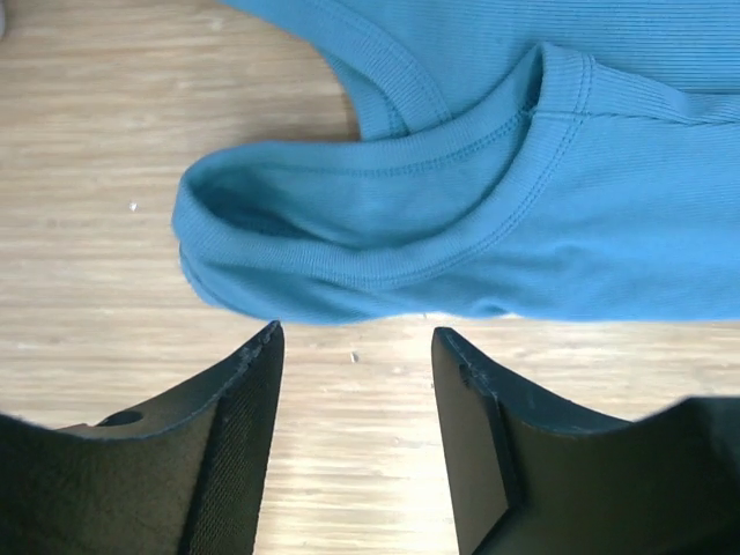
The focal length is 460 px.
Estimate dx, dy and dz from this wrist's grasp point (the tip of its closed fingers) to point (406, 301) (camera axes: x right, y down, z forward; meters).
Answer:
(0.020, -0.008, 0.071)

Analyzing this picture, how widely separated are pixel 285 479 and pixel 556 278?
8.03 inches

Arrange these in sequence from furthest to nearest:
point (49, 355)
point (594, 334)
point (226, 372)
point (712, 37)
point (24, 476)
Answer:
point (49, 355) > point (594, 334) > point (712, 37) > point (226, 372) > point (24, 476)

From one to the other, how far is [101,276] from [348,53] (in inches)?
6.84

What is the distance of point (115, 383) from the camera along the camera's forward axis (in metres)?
0.268

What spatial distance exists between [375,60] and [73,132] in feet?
0.489

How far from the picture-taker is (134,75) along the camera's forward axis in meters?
0.206

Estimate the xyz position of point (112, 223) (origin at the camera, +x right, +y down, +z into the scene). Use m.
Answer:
(-0.133, -0.029, 0.232)

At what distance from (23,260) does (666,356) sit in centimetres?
34.9

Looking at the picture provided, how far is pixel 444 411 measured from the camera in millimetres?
127

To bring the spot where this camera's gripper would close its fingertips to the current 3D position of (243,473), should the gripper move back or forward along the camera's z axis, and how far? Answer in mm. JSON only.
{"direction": "back", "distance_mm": 54}

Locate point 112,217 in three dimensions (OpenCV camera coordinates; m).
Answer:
(-0.133, -0.032, 0.231)

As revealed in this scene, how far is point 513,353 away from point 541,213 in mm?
79

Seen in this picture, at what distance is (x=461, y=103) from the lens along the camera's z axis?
0.660 ft

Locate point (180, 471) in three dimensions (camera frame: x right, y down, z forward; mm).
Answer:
(-27, 27, 63)

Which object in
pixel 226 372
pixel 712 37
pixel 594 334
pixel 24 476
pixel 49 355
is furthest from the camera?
pixel 49 355

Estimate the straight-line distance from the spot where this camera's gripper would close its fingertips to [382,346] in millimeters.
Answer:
101

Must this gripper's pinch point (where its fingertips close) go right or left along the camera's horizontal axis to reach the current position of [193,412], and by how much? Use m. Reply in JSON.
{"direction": "left", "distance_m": 0.027}

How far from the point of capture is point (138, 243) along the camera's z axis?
23.5 cm

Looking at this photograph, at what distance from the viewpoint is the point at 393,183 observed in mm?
212

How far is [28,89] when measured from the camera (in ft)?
0.693

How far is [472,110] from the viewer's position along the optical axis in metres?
0.197

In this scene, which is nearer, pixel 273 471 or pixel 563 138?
pixel 563 138

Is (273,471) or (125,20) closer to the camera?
(125,20)

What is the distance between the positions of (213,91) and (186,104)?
0.014 metres

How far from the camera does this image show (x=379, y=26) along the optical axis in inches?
7.56

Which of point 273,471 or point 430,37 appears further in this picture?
point 273,471
